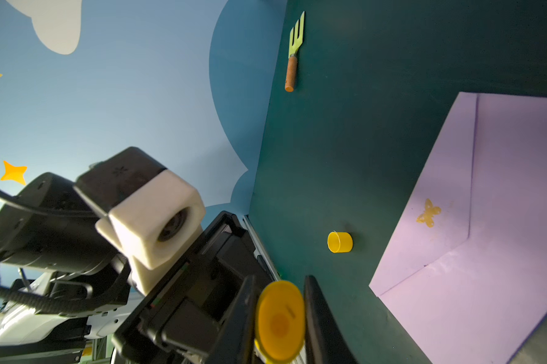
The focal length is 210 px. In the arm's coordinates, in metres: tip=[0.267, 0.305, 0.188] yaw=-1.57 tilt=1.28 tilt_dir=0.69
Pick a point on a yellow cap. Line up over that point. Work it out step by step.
Yellow cap: at (280, 325)
Where the gripper would land: (481, 278)
Gap right in the image: about 0.015 m (as if seen from straight overhead; perspective puts the point's pixel left of the landing spot)
Gap up in the image: about -0.008 m
Image right, in the arm's axes = (cos(yaw), sin(yaw)) = (cos(-1.57), sin(-1.57)) = (0.001, -1.000)
Image up, in the arm's axes = (-sin(yaw), cos(yaw)) = (1.000, 0.001)
Move = gap right * image right + gap up * image up = 0.015 * (0.001, -1.000) + (-0.008) * (1.000, 0.001) = (-0.008, -0.015) m
Target = tip + move = (0.267, 0.305) + (-0.008, -0.015) = (0.259, 0.290) m
Distance to move = sqrt((-0.008)^2 + (-0.015)^2) = 0.017 m
Lined up to begin with (within 0.02 m)? 0.017 < 0.02, so yes
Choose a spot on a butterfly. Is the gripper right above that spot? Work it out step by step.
Butterfly: at (432, 210)
Where the gripper would land: (481, 278)
Gap right in the image: about -0.022 m
Gap up in the image: about 0.056 m
Image right, in the arm's axes = (cos(yaw), sin(yaw)) = (cos(-1.57), sin(-1.57)) = (0.001, -1.000)
Image up, in the arm's axes = (-sin(yaw), cos(yaw)) = (1.000, 0.001)
Move = gap right * image right + gap up * image up = -0.022 * (0.001, -1.000) + 0.056 * (1.000, 0.001) = (0.056, 0.022) m
Target = tip + move = (0.267, 0.305) + (0.056, 0.022) = (0.323, 0.327) m
Distance to move = sqrt(0.056^2 + 0.022^2) = 0.060 m
Lined up (within 0.02 m)? 0.060 >= 0.02, so no
